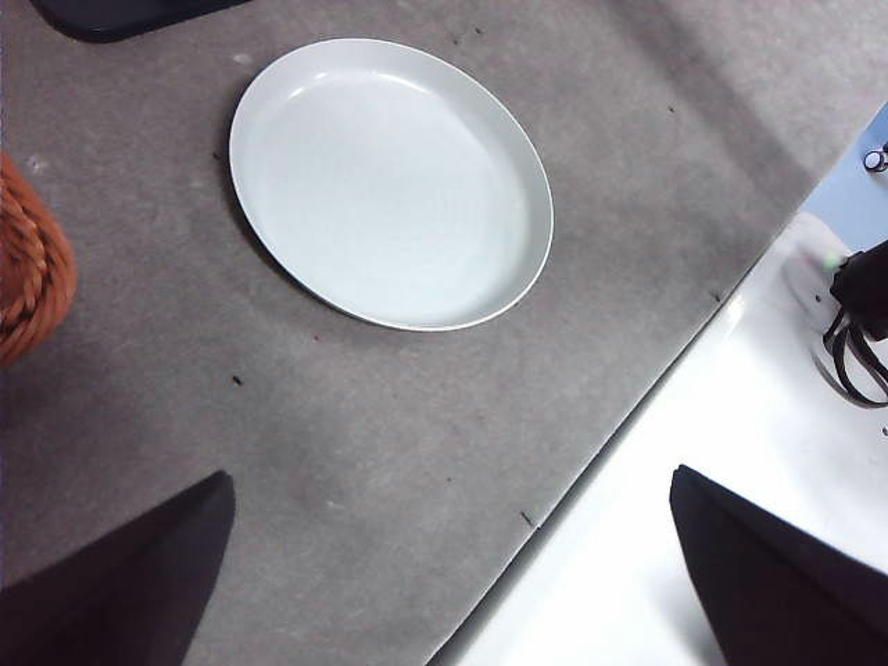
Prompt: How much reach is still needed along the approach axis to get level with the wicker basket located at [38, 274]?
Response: 10.7 cm

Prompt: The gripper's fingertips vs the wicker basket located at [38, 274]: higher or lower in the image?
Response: Lower

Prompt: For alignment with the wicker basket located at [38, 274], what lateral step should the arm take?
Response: Left: 14.5 cm

